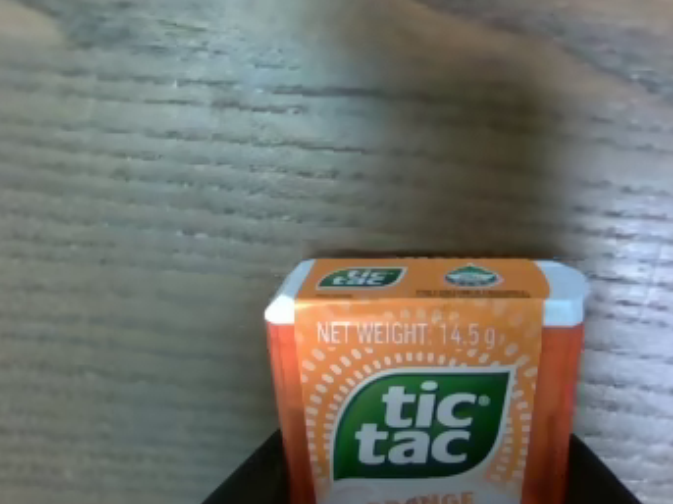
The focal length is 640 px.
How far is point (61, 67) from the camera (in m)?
0.081
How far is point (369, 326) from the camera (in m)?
0.075
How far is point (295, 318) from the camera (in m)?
0.075
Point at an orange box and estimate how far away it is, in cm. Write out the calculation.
Pixel: (424, 346)
Endpoints: (281, 423), (569, 423)
Apparent size = 569 - 281 = 288 px
True size ≈ 3.6 cm
Depth = focal length · true size / apparent size = 640 · 3.6 / 288 = 8.0 cm
